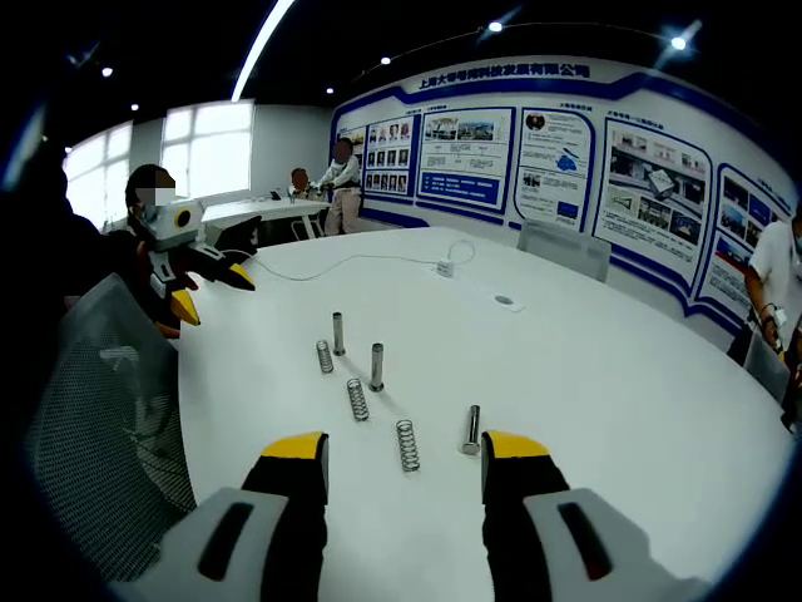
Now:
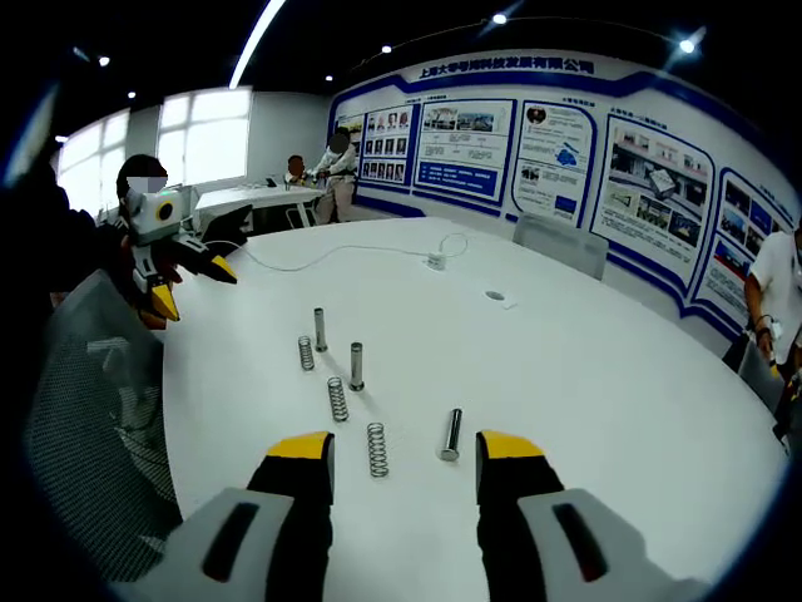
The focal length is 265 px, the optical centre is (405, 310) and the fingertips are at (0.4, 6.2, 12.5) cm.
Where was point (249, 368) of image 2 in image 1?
[268, 372]
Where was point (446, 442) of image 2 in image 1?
[467, 436]
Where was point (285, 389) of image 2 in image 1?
[303, 392]
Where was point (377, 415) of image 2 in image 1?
[399, 414]
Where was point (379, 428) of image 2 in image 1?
[408, 425]
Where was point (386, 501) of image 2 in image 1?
[399, 499]
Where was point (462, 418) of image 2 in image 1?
[480, 414]
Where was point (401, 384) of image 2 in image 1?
[419, 384]
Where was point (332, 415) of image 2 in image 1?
[353, 415]
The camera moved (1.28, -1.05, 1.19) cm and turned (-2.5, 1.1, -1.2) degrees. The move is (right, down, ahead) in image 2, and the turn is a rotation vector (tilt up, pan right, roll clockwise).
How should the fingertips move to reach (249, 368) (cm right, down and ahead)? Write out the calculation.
In image 1: (268, 372)
Lens distortion: too large to triangulate
Estimated depth ≈ 27.7 cm
Right of the camera ≈ -19.0 cm
Down from the camera ≈ 7.0 cm
From the fingertips = (right, down, depth) − fingertips = (-19.0, 7.0, 27.7) − (0.4, 6.2, 12.5) = (-19.4, 0.8, 15.2) cm
Is that point where the fingertips would close? no
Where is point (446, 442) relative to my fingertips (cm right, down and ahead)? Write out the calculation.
In image 1: (467, 436)
Lens distortion: small
Corrected for the turn = (467, 436) rotated by (2.5, -1.1, 1.2) degrees = (458, 423)
Parallax in y = 423 − 442 = -19 px
Pixels from centre = 423 − 310 = 113 px
Depth = (focal length × move down − pixels from centre × move ahead) / parallax = (265 × (-1.05) − 113 × 1.19) / (-19) = (-278.25 − 134.47) / (-19) = -412.72 / (-19) = 21.7 cm
Right of the camera ≈ 3.7 cm
Down from the camera ≈ 11.9 cm
From the fingertips = (right, down, depth) − fingertips = (3.7, 11.9, 21.7) − (0.4, 6.2, 12.5) = (3.3, 5.7, 9.2) cm
Is that point where the fingertips would close? no
